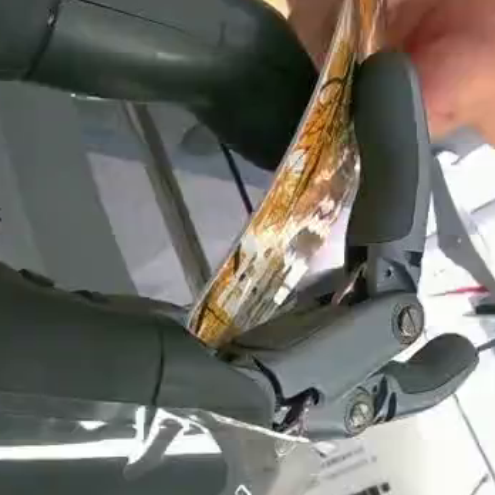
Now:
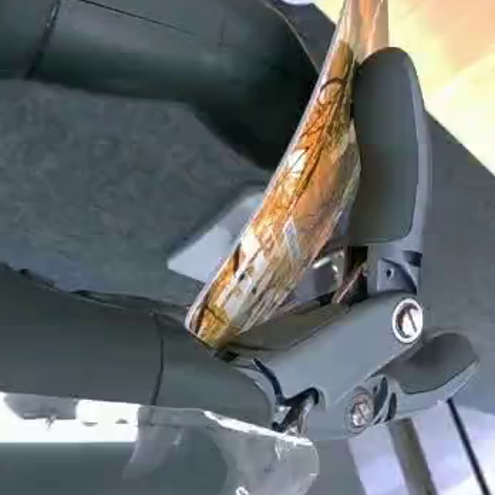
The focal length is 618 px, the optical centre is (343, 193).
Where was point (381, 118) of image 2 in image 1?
moved
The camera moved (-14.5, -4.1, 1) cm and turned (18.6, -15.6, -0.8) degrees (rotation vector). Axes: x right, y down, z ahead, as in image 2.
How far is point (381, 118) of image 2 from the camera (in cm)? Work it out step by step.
Same point in image 1: it moved, so can't triangulate
Depth by eye ≈ 12.6 cm
